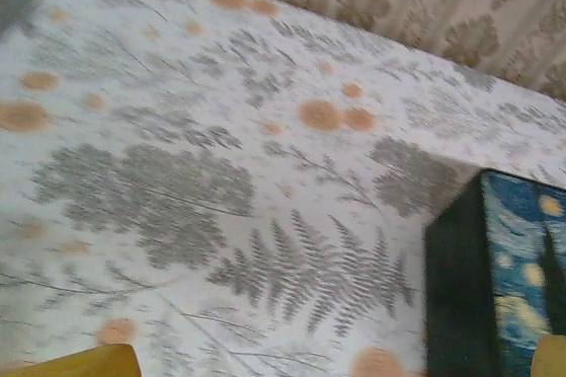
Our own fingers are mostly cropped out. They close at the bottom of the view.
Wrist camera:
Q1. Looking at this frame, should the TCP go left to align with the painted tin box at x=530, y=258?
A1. No.

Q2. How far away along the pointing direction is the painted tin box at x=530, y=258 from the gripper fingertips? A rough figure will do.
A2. 6 in.

